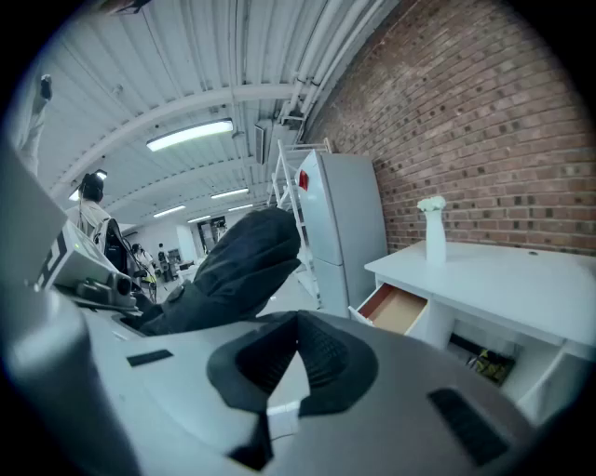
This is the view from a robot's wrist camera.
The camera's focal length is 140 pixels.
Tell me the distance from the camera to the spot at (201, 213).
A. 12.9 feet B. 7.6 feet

A

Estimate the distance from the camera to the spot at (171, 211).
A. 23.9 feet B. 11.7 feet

B

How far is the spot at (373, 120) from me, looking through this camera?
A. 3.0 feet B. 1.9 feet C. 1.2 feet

A

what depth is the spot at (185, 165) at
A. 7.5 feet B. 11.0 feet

A

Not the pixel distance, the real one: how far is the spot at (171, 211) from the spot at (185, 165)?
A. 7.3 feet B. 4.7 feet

A

